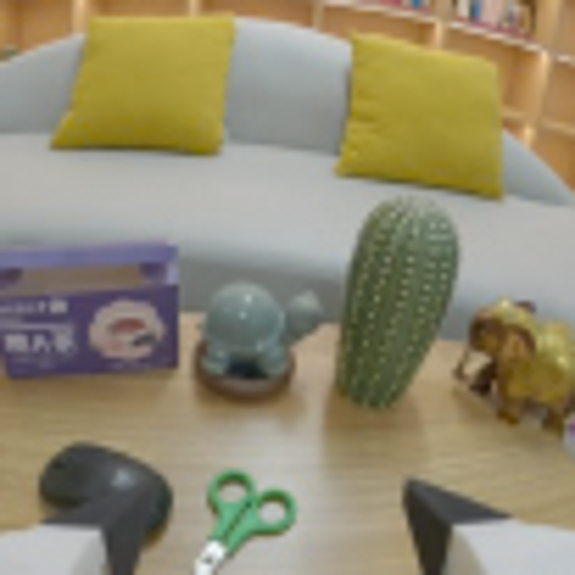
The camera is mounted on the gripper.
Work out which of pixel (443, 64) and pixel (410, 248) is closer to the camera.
Should be pixel (410, 248).
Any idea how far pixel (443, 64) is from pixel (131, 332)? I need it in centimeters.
I'd say 103.3 centimeters.
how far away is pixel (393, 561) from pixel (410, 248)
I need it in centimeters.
Just about 21.7 centimeters.
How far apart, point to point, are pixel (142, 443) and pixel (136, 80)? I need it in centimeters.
Looks like 92.8 centimeters.
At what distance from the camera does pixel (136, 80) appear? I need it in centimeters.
Approximately 102.1 centimeters.
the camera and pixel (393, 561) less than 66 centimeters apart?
yes
